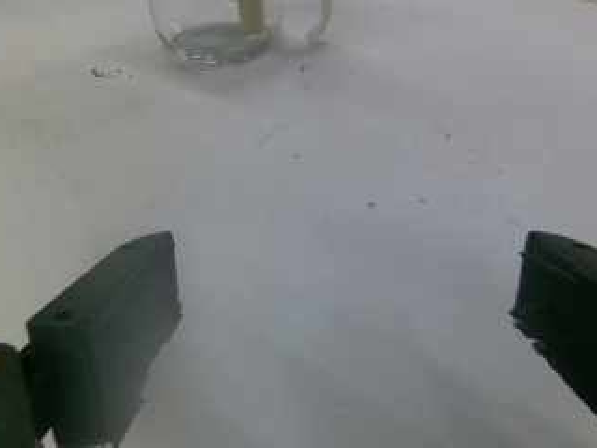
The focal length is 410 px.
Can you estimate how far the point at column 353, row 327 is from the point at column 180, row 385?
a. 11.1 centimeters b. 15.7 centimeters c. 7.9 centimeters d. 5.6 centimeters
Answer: d
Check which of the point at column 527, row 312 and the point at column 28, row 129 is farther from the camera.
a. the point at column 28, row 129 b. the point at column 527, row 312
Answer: a
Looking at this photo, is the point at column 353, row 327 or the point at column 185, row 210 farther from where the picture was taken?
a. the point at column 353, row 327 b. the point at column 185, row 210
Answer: b
